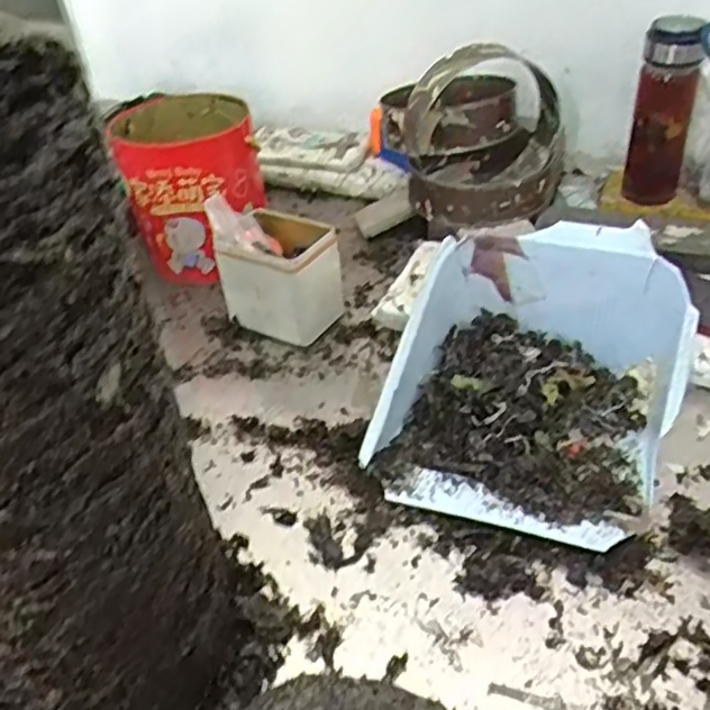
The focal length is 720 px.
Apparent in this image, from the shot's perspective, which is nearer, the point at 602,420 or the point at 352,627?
the point at 352,627

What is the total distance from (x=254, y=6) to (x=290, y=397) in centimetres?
63.3

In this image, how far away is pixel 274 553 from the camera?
584 millimetres

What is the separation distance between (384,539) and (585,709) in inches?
7.47

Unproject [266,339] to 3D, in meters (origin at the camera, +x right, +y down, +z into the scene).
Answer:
(-0.098, -0.017, 0.801)

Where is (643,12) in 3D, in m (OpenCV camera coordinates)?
(0.303, -0.360, 0.756)

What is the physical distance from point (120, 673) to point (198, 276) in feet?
1.900

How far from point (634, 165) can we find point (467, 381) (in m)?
0.395

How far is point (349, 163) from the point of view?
100.3 centimetres

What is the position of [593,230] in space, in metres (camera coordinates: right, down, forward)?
(0.212, -0.110, 0.639)

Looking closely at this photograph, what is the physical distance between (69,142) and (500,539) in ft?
1.430

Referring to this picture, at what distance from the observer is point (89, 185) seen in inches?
10.70

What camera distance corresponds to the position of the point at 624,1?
0.775m

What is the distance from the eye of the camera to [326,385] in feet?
2.433

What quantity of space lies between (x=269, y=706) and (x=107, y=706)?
99mm

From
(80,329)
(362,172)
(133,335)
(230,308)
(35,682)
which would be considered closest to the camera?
(80,329)

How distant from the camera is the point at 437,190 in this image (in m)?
0.816

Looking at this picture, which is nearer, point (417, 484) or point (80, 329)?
point (80, 329)

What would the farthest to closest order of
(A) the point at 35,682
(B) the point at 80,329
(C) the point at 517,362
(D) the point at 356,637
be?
(C) the point at 517,362 → (D) the point at 356,637 → (A) the point at 35,682 → (B) the point at 80,329

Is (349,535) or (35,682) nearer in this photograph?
(35,682)

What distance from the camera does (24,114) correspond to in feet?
0.751

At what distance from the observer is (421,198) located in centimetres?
84.6

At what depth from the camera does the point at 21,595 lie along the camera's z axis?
1.053ft
